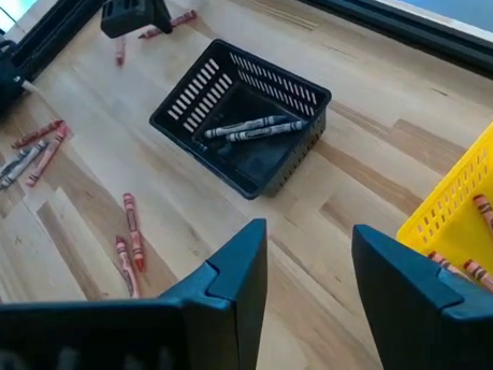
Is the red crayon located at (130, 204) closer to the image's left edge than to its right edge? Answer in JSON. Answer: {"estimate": "yes"}
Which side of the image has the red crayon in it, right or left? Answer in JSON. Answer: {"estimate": "left"}
